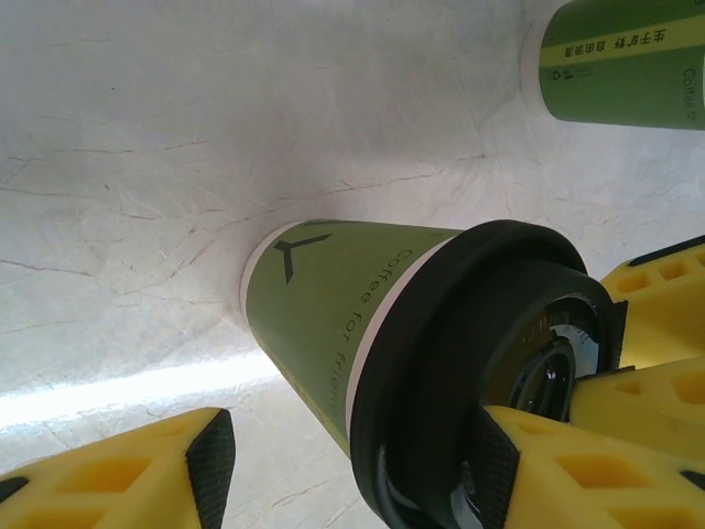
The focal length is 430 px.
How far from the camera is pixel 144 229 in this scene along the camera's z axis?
15.6cm

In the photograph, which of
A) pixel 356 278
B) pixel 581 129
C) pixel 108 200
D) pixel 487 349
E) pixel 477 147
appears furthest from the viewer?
pixel 581 129

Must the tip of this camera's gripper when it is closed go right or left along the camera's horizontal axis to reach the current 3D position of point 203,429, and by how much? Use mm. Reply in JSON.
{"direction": "left", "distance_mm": 27}

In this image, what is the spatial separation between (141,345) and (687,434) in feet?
0.55

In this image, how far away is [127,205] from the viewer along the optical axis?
15.1 cm

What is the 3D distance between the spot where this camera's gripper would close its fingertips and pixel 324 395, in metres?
0.02

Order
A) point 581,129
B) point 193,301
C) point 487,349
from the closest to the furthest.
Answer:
point 487,349
point 193,301
point 581,129

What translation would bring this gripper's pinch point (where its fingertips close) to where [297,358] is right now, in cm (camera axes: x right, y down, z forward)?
(-1.5, -0.8, 3.5)

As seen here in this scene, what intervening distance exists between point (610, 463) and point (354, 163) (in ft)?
0.53

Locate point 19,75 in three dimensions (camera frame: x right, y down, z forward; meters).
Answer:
(-0.097, -0.057, 0.127)

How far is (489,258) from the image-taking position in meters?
0.10

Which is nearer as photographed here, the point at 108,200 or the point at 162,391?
the point at 108,200

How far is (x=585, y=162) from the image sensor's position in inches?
12.64

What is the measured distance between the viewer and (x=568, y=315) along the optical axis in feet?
0.33

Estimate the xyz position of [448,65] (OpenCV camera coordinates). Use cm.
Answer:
(5.3, -10.4, 22.3)

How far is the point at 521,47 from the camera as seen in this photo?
0.827 ft

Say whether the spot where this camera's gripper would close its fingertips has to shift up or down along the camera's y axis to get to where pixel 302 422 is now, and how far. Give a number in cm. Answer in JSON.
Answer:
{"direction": "down", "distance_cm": 4.4}

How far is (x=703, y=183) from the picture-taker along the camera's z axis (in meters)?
0.47

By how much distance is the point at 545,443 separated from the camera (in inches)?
2.79

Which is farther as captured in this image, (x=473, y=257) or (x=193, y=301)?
(x=193, y=301)

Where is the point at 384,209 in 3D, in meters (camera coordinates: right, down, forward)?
(0.020, -0.028, 0.219)

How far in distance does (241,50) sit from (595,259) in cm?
33.0

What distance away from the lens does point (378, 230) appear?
13.3 cm

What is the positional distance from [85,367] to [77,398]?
0.039 feet

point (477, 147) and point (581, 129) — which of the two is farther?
point (581, 129)

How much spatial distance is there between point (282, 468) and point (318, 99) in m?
0.18

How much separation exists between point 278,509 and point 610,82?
10.83 inches
